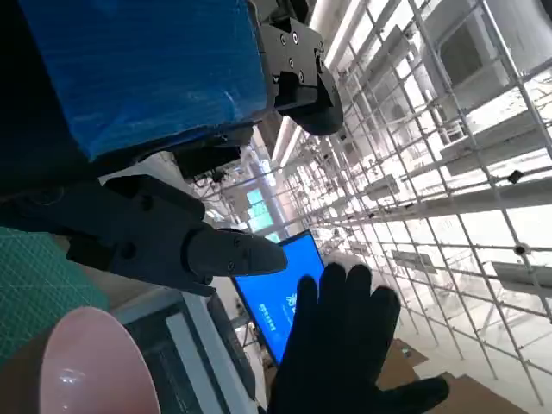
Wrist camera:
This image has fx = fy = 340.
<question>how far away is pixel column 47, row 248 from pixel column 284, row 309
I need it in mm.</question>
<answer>868 mm</answer>
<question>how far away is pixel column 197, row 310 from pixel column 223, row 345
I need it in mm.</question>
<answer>146 mm</answer>
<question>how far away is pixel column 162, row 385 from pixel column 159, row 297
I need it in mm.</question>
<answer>288 mm</answer>
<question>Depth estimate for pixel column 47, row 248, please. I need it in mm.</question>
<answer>470 mm</answer>
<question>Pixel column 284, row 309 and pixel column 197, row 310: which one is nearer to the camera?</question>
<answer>Pixel column 197, row 310</answer>
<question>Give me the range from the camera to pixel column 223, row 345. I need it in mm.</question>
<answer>1055 mm</answer>
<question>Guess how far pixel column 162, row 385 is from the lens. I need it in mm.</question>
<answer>1075 mm</answer>
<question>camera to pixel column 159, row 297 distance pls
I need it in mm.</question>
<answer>1058 mm</answer>
